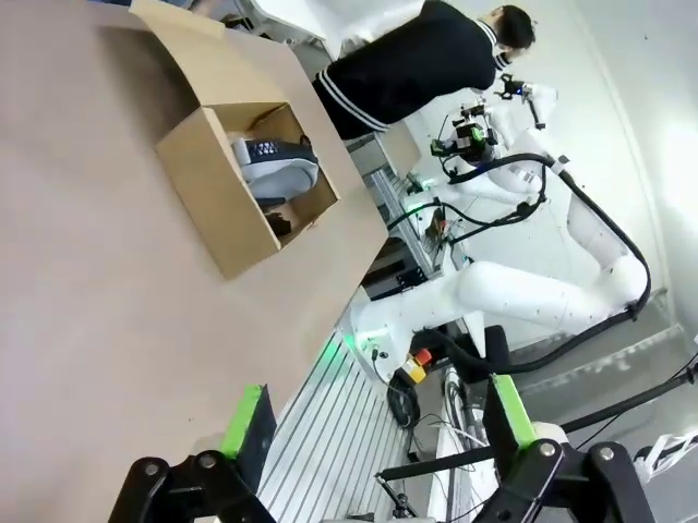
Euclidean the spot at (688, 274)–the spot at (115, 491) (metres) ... 3.770
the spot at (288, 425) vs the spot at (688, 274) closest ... spot at (288, 425)
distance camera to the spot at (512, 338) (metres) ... 3.748
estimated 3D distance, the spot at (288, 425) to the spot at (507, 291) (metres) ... 0.515
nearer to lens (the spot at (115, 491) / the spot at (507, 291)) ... spot at (115, 491)
